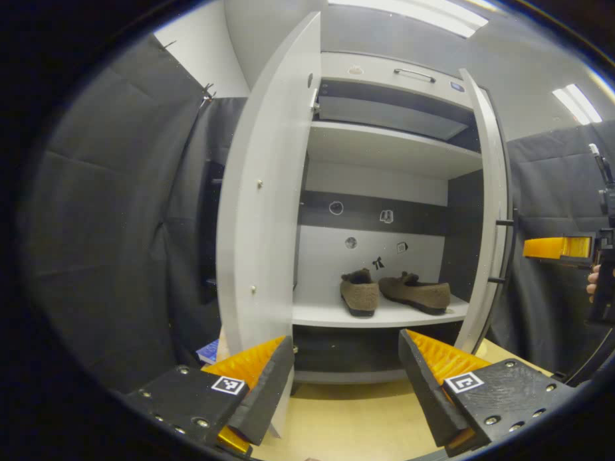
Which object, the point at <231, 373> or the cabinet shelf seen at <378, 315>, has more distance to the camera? The cabinet shelf seen at <378, 315>
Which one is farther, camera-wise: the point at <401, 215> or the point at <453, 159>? The point at <401, 215>
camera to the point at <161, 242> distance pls 844 millimetres
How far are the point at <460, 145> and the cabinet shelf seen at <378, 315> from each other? 652 millimetres
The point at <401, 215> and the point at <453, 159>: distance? 261 millimetres
